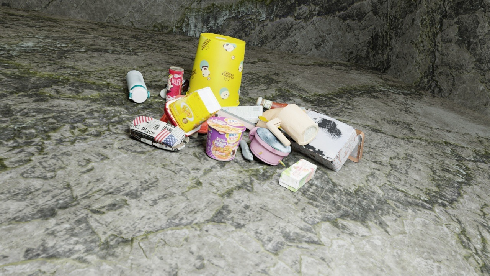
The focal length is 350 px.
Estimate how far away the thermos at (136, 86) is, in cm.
132.6
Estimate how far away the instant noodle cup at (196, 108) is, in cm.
101.5
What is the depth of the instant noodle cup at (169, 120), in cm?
116.8
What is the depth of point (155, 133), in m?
0.934
